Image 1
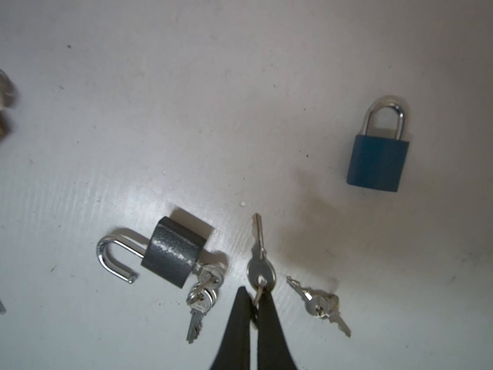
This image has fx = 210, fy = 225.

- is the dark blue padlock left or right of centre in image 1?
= right
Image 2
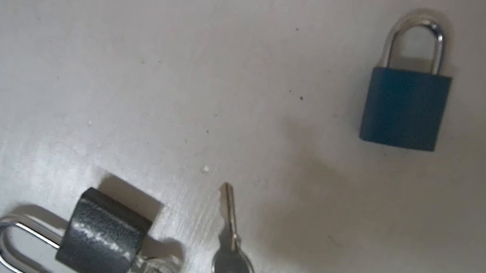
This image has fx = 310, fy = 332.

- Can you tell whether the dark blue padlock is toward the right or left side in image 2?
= right
